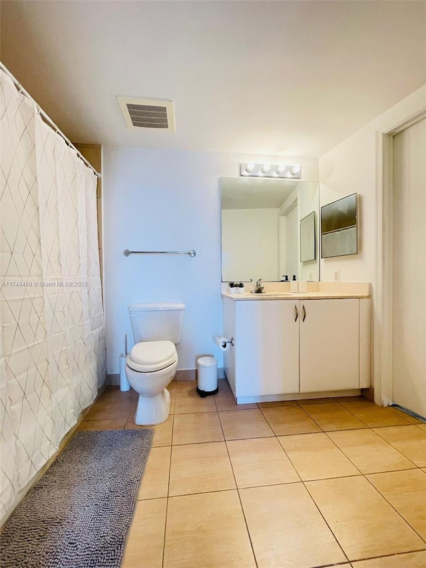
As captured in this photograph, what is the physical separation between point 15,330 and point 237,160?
7.07 feet

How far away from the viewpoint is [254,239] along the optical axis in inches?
89.9

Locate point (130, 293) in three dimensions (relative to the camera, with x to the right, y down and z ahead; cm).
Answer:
(-76, 9, 215)

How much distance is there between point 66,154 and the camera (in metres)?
1.44

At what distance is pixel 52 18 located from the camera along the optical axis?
1030 millimetres

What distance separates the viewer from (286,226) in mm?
2344

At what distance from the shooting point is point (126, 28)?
108 centimetres

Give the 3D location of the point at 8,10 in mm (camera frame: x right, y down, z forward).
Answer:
(-866, -1157, 988)

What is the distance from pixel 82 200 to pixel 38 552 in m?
1.80

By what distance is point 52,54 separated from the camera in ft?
3.93

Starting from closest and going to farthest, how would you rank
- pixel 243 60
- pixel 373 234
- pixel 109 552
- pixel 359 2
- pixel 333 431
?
1. pixel 109 552
2. pixel 359 2
3. pixel 243 60
4. pixel 333 431
5. pixel 373 234

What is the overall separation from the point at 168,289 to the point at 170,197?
0.86 metres

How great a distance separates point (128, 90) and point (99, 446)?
213cm

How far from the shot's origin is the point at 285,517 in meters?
0.92

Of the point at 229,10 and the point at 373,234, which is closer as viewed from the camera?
the point at 229,10

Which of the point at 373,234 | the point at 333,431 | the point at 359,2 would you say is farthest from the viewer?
the point at 373,234

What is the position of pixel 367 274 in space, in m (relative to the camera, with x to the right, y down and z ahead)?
(1.21, -0.07, 1.83)

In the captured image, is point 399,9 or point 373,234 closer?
point 399,9

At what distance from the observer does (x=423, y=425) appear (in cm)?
150

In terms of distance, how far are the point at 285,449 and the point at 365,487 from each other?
380 mm

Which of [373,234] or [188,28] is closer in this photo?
[188,28]

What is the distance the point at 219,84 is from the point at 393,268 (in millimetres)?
1707

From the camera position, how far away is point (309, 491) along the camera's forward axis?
41.1 inches
